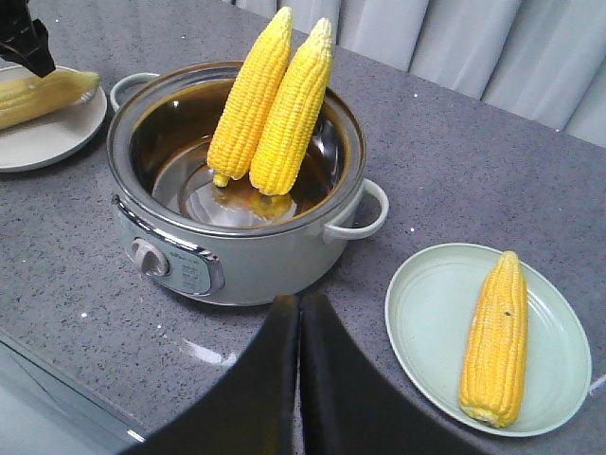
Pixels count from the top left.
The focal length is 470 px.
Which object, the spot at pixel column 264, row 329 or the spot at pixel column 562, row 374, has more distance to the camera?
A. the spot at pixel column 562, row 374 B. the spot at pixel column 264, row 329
A
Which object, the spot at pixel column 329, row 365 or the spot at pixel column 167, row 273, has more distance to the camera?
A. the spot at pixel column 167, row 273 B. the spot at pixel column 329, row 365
A
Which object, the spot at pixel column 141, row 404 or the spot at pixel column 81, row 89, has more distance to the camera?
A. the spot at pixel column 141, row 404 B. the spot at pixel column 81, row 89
B
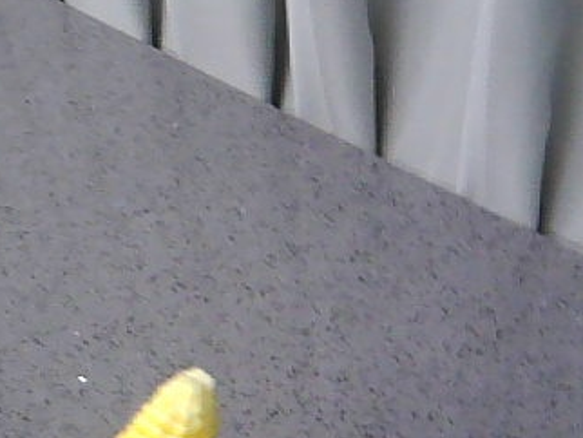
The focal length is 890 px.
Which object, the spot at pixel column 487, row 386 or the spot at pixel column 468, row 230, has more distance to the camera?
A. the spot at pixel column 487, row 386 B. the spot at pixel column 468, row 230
B
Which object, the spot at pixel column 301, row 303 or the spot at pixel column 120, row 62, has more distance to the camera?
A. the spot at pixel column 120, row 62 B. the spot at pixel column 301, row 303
A
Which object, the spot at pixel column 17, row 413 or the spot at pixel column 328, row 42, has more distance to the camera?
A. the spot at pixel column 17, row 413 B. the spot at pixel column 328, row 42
B
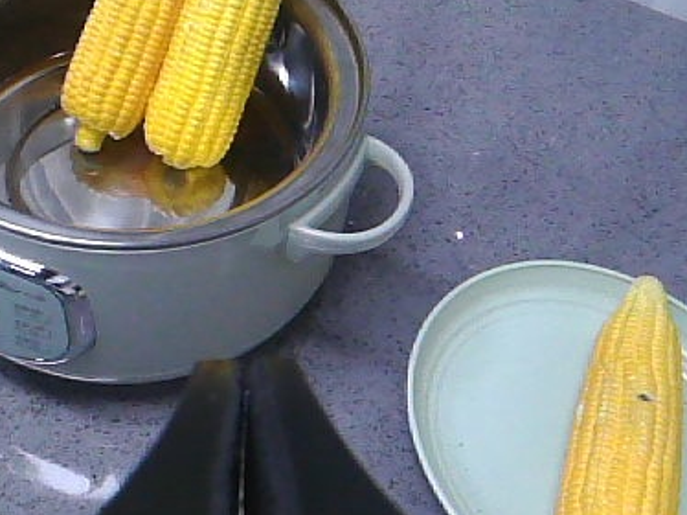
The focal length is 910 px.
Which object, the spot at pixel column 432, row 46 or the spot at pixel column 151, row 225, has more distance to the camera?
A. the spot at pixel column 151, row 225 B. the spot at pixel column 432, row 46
B
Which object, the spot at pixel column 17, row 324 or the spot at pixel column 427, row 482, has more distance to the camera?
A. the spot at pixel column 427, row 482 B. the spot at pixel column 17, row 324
A
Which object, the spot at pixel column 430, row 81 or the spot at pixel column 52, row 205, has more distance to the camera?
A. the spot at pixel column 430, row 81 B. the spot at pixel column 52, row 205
A
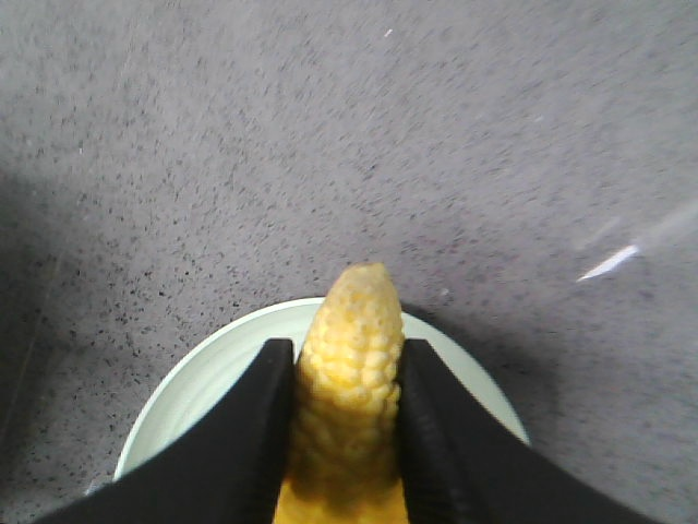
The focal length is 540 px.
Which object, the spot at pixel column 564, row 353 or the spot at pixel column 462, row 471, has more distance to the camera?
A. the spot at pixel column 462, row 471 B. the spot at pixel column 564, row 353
B
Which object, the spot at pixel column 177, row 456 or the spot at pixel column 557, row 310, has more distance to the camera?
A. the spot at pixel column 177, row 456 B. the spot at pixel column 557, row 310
B
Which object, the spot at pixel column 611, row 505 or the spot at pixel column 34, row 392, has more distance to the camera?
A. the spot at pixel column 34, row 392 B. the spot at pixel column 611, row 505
A
